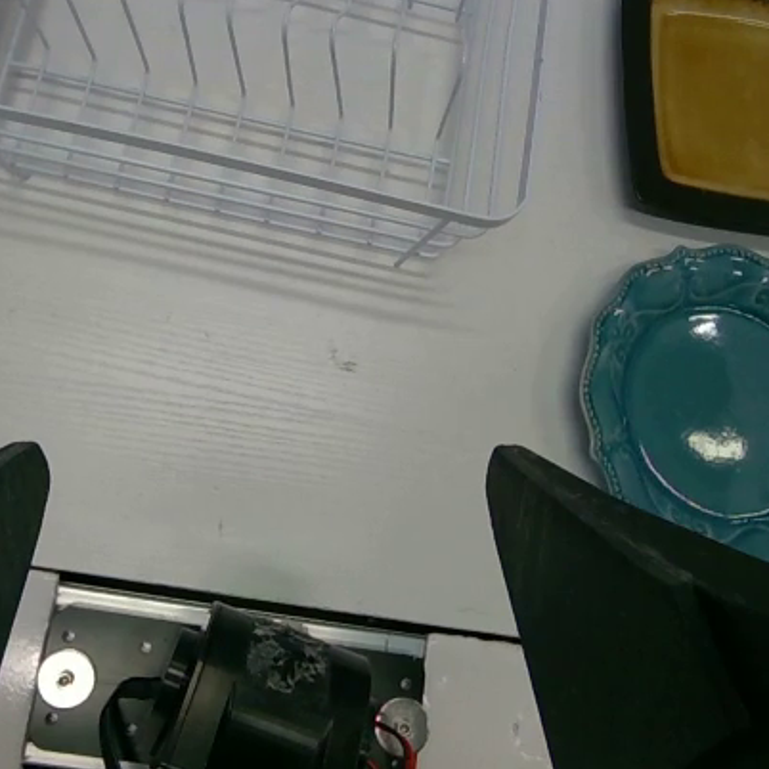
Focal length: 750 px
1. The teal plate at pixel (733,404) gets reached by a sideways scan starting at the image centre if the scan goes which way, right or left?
right
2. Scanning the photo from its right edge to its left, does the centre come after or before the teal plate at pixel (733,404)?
after
